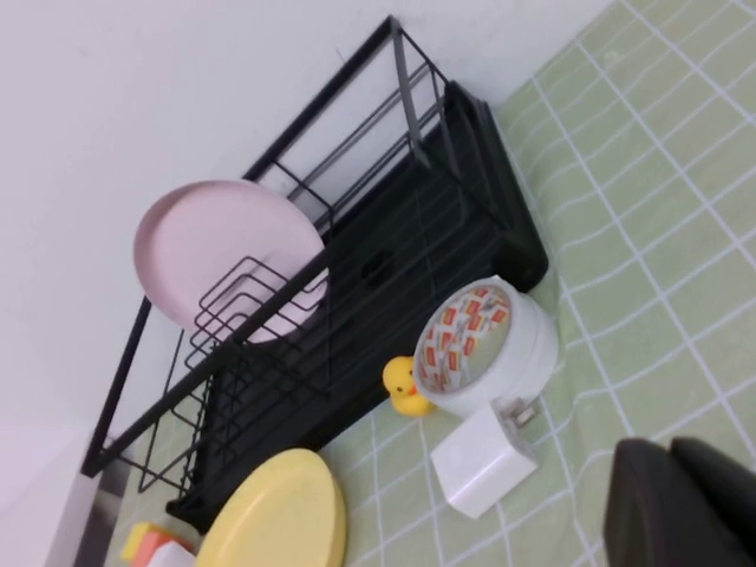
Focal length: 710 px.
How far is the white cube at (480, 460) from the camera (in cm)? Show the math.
True size ≈ 5.2 cm
Opposite edges: (444, 492), (516, 431)
Size in pixels = √((516 - 444)² + (492 - 431)²) = 94 px
Depth = focal length × true size / size in pixels = 710 × 5.2 / 94 = 39.3 cm
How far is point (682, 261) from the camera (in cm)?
38.0
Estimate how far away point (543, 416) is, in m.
0.390
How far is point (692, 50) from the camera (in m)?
0.461
